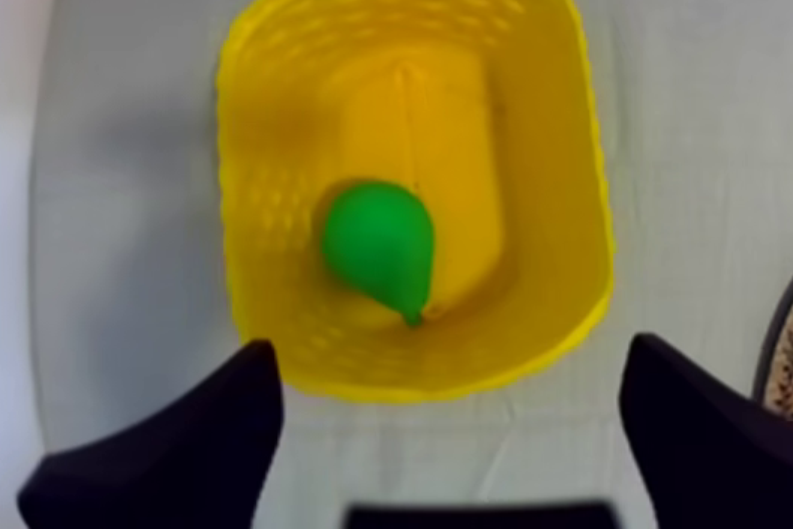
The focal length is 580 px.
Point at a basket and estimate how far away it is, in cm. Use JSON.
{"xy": [405, 68], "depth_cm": 37.7}
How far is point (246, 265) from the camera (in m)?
0.285
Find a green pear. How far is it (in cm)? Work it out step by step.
Pixel: (377, 230)
Edges: (329, 205), (430, 272)
Size in pixels = sqrt((430 - 329)^2 + (272 - 205)^2) = 121 px
Actual size: about 7.8 cm
Depth = focal length * actual size / size in pixels = 580 * 7.8 / 121 = 37.4 cm
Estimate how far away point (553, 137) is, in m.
0.323
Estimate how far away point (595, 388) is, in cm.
38.7
